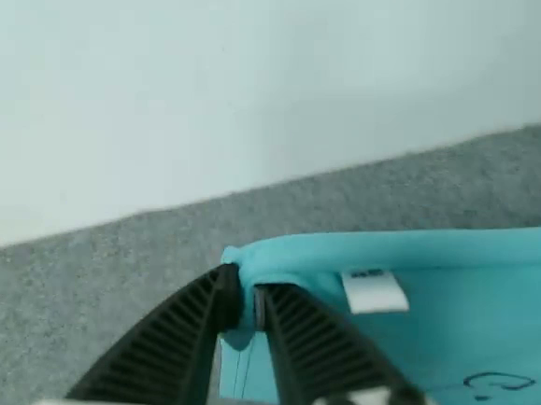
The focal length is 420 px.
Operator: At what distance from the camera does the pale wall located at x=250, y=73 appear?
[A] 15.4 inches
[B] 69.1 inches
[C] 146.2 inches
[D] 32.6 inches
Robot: [A]
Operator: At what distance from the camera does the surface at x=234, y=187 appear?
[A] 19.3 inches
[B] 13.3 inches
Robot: [A]
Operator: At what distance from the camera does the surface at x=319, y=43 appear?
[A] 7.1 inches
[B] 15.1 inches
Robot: [B]
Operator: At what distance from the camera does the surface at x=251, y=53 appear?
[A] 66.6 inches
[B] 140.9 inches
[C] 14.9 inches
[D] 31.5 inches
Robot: [C]
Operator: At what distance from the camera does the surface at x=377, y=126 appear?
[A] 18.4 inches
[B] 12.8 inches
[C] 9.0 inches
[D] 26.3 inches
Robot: [A]
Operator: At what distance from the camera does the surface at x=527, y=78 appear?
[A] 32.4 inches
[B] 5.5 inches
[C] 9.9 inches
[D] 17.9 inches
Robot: [D]
